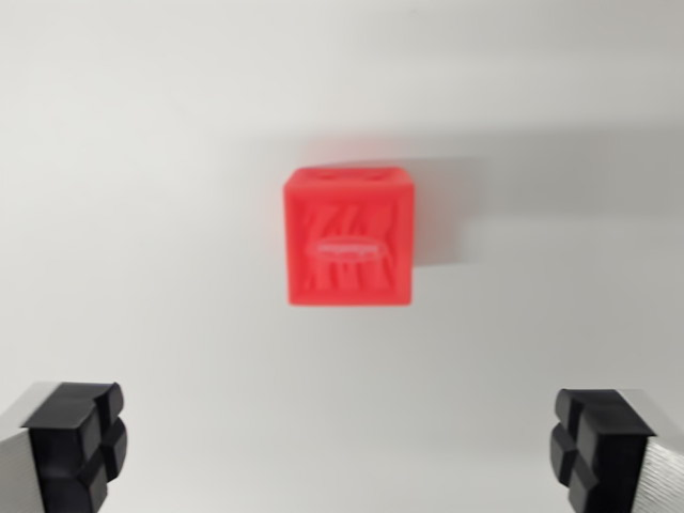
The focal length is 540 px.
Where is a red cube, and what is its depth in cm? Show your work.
Pixel: (347, 216)
Endpoints: (286, 236), (413, 236)
Span in pixels = 413 − 286 = 127 px
True span ≈ 5.3 cm
Distance from the camera = focal length × true span / span in pixels = 540 × 5.3 / 127 = 22.5 cm
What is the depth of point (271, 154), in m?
0.266
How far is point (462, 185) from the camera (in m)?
0.270
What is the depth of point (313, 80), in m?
0.256
